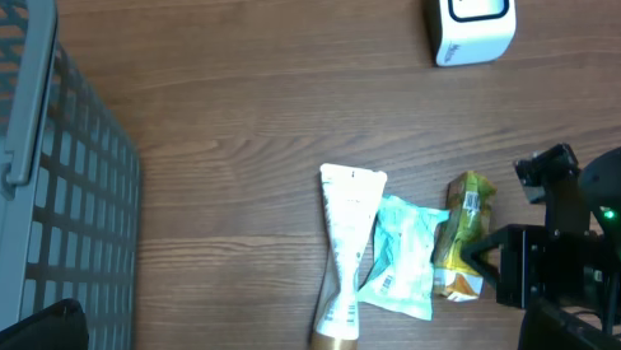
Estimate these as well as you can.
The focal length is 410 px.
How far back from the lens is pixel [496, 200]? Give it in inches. Around 19.7 in
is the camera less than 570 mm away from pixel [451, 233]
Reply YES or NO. YES
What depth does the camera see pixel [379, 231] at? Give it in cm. Around 46.6 cm
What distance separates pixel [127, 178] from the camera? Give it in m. Around 0.443 m
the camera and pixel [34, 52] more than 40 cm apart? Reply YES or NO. NO
